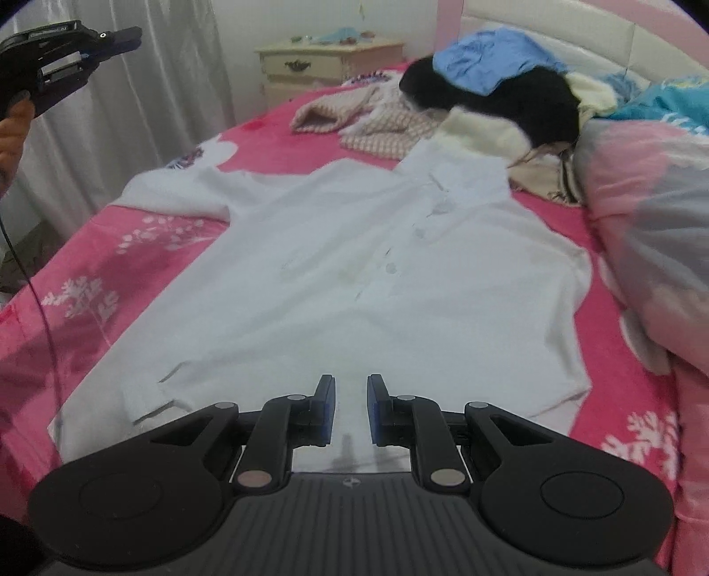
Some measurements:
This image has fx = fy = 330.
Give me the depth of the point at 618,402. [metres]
0.233 m
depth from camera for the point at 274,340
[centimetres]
29.1 cm
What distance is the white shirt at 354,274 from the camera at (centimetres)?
33.7 cm
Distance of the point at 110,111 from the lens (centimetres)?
85.3 cm
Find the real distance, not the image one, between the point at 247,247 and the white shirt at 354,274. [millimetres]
133 mm
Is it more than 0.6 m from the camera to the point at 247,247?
no
